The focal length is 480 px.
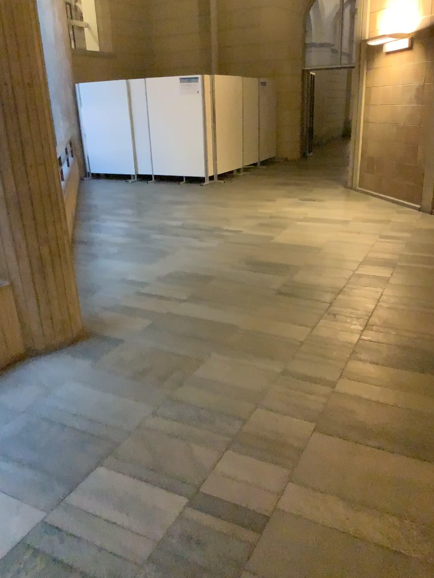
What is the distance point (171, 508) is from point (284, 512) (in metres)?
0.42

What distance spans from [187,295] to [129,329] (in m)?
0.69

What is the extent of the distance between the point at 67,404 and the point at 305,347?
1.42 meters

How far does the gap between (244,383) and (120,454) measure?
79cm

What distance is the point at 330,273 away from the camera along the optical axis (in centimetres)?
422

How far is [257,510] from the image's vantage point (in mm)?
1779

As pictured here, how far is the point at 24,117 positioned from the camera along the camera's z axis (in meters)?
2.60

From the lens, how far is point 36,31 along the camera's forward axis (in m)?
2.53

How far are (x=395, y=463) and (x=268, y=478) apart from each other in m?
0.54

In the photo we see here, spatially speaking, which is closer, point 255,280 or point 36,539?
point 36,539

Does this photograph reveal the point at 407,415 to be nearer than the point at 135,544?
No

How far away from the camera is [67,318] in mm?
3068

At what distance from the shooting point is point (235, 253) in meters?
4.79

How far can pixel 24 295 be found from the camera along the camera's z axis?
2.87 metres

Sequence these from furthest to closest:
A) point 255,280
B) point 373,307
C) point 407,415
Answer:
point 255,280
point 373,307
point 407,415

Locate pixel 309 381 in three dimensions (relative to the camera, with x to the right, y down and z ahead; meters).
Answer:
(0.51, 0.54, 2.60)

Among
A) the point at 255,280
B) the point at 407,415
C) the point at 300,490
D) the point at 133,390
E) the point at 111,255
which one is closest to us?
the point at 300,490

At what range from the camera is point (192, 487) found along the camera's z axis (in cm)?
190

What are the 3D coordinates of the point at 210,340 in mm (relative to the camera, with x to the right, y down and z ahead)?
(-37, 374, 3078)

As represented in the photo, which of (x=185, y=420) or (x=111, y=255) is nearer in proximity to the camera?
(x=185, y=420)

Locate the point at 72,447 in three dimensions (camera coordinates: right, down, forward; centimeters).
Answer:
(-64, 73, 214)

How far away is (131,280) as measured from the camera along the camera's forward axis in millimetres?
4164

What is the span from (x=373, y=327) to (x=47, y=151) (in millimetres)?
2297
